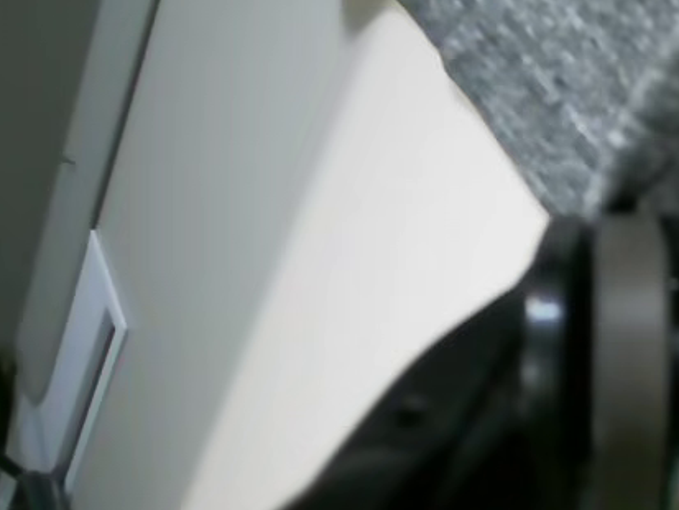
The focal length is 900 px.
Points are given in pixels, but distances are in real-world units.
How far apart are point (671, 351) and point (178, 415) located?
327 millimetres

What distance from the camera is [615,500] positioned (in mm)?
92

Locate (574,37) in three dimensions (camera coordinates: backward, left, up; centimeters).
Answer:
(-19.8, -5.2, 4.9)

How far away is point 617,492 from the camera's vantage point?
0.301 ft

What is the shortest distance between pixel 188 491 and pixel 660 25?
27.8 cm

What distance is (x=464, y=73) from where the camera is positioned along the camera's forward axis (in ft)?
0.755

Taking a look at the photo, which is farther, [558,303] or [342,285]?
[342,285]

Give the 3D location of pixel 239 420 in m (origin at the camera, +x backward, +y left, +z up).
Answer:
(-0.343, 0.034, -0.060)

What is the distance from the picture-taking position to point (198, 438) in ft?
1.232

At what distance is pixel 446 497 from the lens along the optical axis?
81mm

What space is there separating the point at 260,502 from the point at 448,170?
14.9 centimetres

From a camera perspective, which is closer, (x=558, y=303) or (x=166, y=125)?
(x=558, y=303)

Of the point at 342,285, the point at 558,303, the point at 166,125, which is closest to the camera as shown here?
the point at 558,303

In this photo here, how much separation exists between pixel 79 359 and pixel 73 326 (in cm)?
2.0

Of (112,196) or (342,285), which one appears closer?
(342,285)

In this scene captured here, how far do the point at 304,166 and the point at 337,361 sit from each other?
67mm

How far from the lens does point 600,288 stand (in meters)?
0.095

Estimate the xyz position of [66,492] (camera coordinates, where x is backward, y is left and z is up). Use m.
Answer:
(-0.522, 0.136, -0.126)

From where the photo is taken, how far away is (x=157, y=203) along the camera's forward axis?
0.431 metres

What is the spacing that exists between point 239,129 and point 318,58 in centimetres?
6.3

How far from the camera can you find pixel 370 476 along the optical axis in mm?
80

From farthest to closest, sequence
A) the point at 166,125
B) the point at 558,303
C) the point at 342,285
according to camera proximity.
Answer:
the point at 166,125 → the point at 342,285 → the point at 558,303

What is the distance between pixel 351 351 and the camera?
0.904 feet
